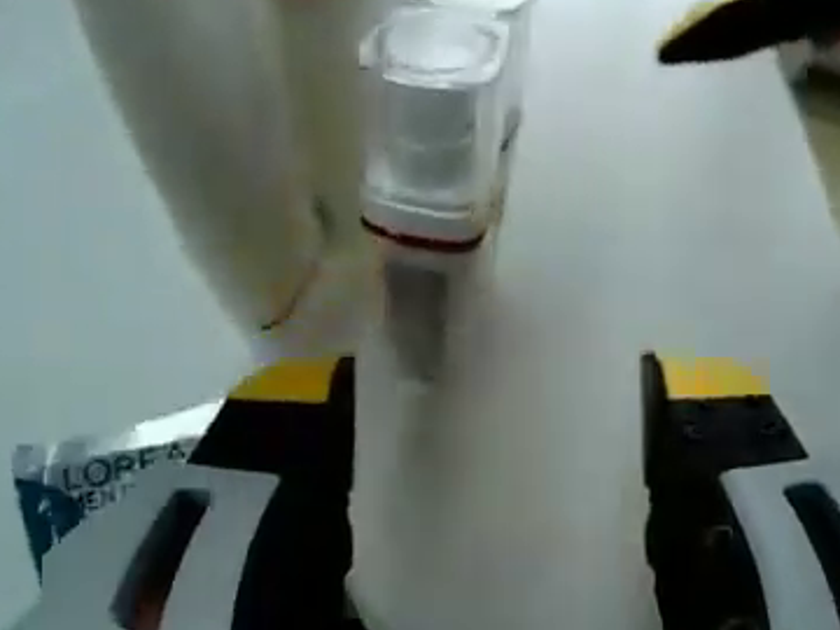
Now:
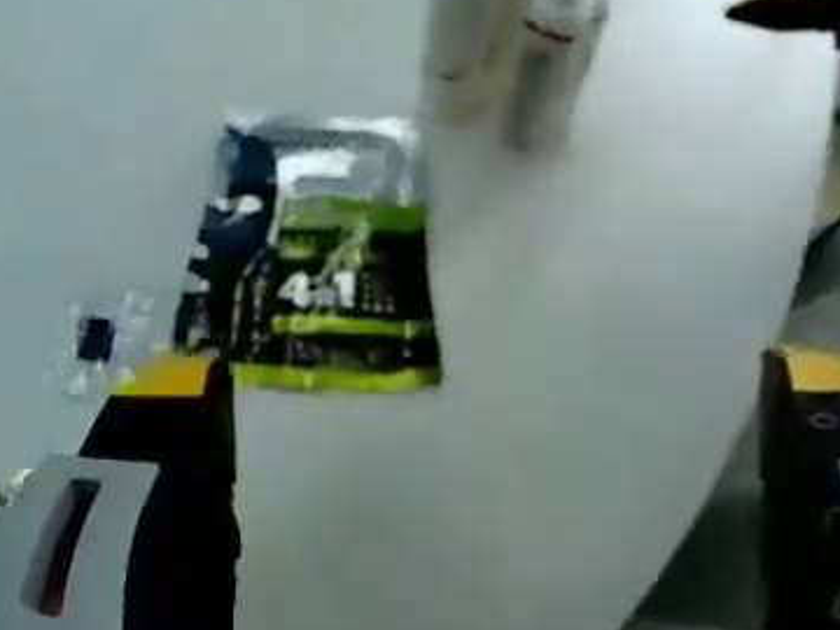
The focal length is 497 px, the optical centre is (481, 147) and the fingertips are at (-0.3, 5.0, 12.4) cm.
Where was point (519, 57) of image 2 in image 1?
[381, 262]
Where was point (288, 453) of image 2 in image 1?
out of view
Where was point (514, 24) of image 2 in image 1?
[344, 193]
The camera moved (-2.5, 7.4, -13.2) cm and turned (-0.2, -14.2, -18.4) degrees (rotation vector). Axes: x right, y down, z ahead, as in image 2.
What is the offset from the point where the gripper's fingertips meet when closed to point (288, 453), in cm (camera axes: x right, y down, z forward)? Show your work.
In image 1: out of view, so can't triangulate
Estimated depth ≈ 15.0 cm
Right of the camera ≈ -7.3 cm
Down from the camera ≈ 11.5 cm
Offset = (right, down, depth) - fingertips = (-7.3, 11.5, 15.0) - (-0.3, 5.0, 12.4) = (-7.0, 6.5, 2.6) cm
Between the fingers? no
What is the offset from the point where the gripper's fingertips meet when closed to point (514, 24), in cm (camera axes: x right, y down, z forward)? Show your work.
In image 1: (344, 193)
Lens distortion: small
Corrected for the turn = (344, 193) rotated by (0.2, 14.2, 18.4) degrees = (462, 165)
Disparity in y = 165 - 24 = 141 px
Pixels from centre = 165 - 147 = 18 px
Depth = (focal length * move down - pixels from centre * move ahead) / disparity = (497 * 7.4 - 18 * (-13.2)) / 141 = (3677.8 - (-237.6)) / 141 = 3915.4 / 141 = 27.8 cm
Right of the camera = (x - centre x) * depth / focal length = (514 - 481) * 27.8 / 497 = 1.8 cm
Down from the camera = (y - centre y) * depth / focal length = (24 - 147) * 27.8 / 497 = -6.9 cm
Offset = (right, down, depth) - fingertips = (1.8, -6.9, 27.8) - (-0.3, 5.0, 12.4) = (2.1, -11.9, 15.4) cm
Between the fingers? no
